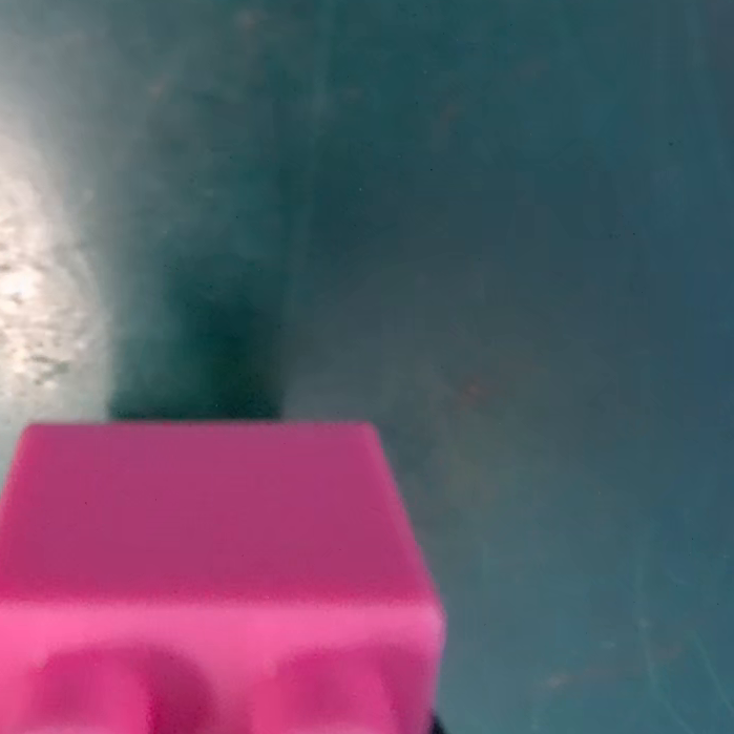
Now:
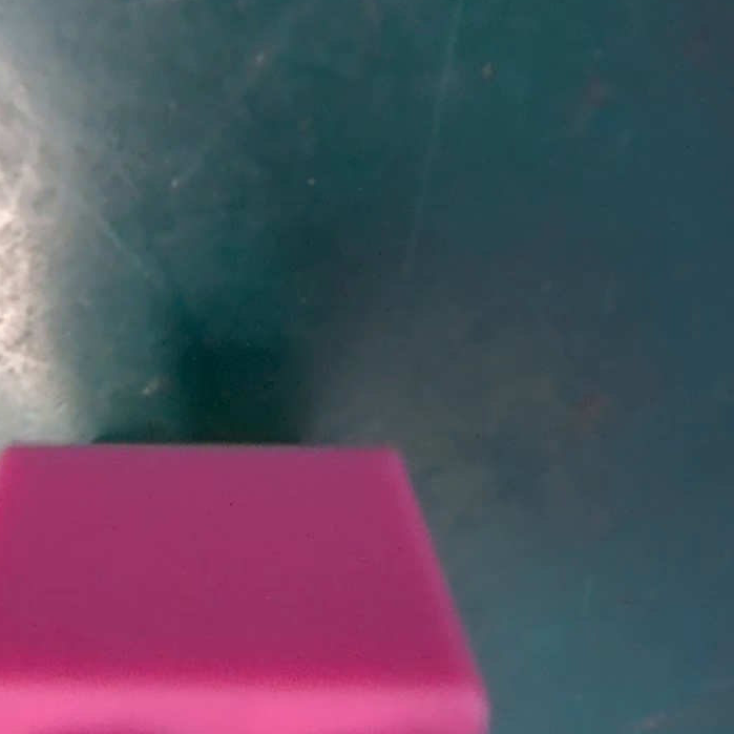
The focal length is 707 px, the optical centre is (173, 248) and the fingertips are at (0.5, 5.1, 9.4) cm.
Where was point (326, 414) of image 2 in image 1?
[236, 399]
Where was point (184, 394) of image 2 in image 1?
[108, 383]
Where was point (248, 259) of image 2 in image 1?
[157, 262]
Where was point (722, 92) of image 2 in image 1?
[561, 109]
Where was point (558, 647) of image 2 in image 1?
[464, 611]
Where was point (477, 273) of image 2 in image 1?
[360, 271]
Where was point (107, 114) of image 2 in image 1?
[29, 137]
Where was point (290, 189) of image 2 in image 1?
[190, 199]
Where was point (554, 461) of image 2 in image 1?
[444, 438]
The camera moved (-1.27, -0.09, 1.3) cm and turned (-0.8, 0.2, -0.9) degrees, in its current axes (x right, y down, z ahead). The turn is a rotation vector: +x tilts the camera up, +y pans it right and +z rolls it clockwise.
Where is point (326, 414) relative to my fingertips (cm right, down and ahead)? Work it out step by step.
Same point in image 1: (236, 399)
Lens distortion: small
Corrected for the turn = (236, 399) rotated by (0.8, -0.2, 0.9) degrees = (231, 390)
Parallax in x = 231 - 326 = -95 px
Pixels from centre = 231 - 173 = 58 px
Depth = (focal length × move right - pixels from centre × move ahead) / parallax = (707 × (-1.27) - 58 × 1.3) / (-95) = (-897.89 - 75.4) / (-95) = -973.29 / (-95) = 10.2 cm
Right of the camera ≈ 2.2 cm
Down from the camera ≈ 2.2 cm
From the fingertips = (right, down, depth) - fingertips = (2.2, 2.2, 10.2) - (0.5, 5.1, 9.4) = (1.7, -2.9, 0.8) cm
Is that point where the fingertips would close? no
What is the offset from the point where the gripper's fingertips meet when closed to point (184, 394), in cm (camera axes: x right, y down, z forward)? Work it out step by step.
Same point in image 1: (108, 383)
Lens distortion: small
Corrected for the turn = (108, 383) rotated by (0.8, -0.2, 0.9) degrees = (104, 372)
Parallax in x = 104 - 184 = -80 px
Pixels from centre = 104 - 173 = -69 px
Depth = (focal length × move right - pixels from centre × move ahead) / parallax = (707 × (-1.27) - (-69) × 1.3) / (-80) = (-897.89 - (-89.7)) / (-80) = -808.19 / (-80) = 10.1 cm
Right of the camera ≈ 0.2 cm
Down from the camera ≈ 1.9 cm
From the fingertips = (right, down, depth) - fingertips = (0.2, 1.9, 10.1) - (0.5, 5.1, 9.4) = (-0.3, -3.2, 0.7) cm
Is that point where the fingertips would close? no
